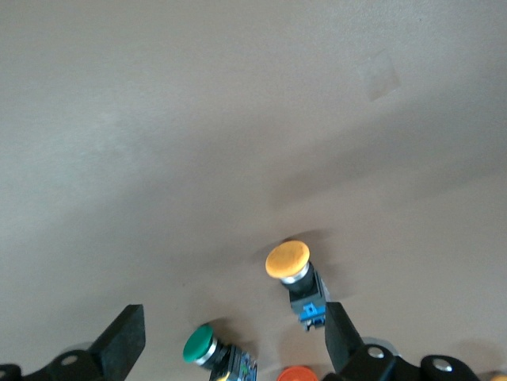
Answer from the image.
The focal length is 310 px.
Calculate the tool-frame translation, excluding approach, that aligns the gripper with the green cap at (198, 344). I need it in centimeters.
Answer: It's 4.6 centimeters left and 9.7 centimeters down in the gripper's frame.
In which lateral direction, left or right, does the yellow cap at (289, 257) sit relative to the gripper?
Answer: Pretty sure it's right.
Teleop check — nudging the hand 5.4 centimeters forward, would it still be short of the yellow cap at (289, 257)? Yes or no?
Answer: yes
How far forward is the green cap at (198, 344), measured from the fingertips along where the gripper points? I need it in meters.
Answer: About 0.127 meters, forward only.
